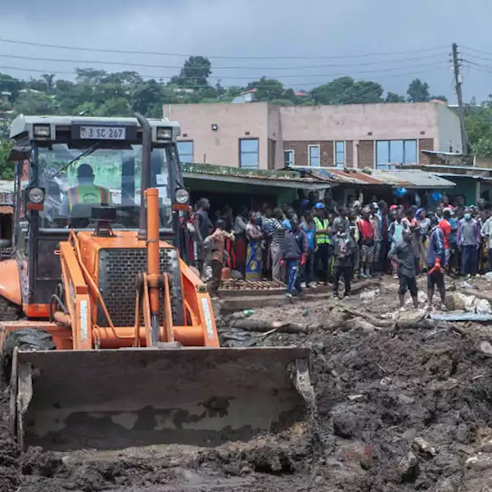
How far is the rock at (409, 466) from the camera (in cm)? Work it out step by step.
Opposite edges: (408, 451), (408, 482)
Physical size ≈ 25.8 cm
Size in the image = 482 − 451 = 31 px
Focal length ≈ 1220 px
Depth = focal length × physical size / size in the image = 1220 × 25.8 / 31 = 1015.4 cm
